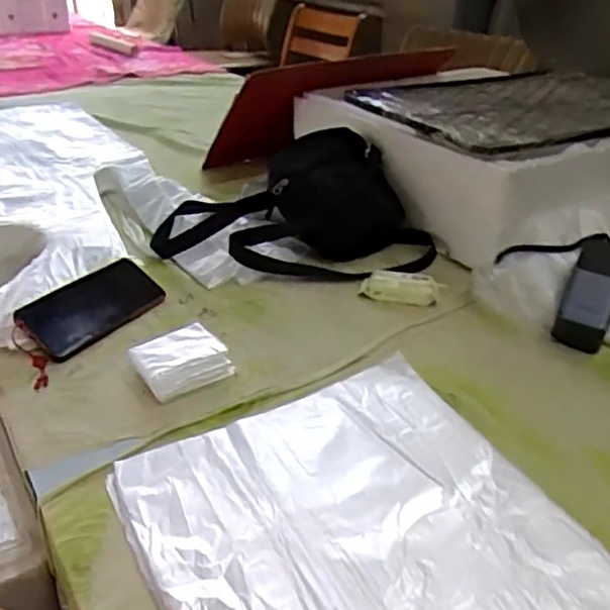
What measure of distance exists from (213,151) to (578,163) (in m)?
0.646

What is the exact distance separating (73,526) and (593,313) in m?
0.550

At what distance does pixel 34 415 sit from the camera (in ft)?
2.057

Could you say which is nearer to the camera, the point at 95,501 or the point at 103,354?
the point at 95,501

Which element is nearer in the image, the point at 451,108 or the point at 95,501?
the point at 95,501

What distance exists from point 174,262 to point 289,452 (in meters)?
0.403

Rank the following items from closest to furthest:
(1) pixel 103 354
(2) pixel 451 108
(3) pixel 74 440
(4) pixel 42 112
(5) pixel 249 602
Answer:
(5) pixel 249 602
(3) pixel 74 440
(1) pixel 103 354
(2) pixel 451 108
(4) pixel 42 112

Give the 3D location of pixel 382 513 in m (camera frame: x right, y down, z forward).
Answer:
(0.061, 0.165, 0.508)

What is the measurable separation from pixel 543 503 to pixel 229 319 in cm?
39.9

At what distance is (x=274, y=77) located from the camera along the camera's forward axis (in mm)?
992

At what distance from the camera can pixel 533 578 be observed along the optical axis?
46.5 cm

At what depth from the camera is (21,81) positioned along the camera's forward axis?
1.769 meters

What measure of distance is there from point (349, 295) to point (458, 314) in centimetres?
13.6

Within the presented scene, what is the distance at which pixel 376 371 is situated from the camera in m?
0.665

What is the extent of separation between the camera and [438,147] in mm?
830

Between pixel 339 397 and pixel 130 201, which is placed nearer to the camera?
pixel 339 397

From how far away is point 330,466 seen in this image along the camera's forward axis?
1.815ft

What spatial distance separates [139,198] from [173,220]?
0.142 metres

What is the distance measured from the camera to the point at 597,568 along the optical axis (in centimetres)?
47.2

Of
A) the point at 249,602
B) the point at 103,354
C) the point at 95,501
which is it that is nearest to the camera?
the point at 249,602

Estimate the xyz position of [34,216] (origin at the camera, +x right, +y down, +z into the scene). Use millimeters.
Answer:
(-379, -124, 901)

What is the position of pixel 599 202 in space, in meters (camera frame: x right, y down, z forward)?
(0.395, -0.138, 0.863)

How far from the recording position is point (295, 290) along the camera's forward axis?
833mm
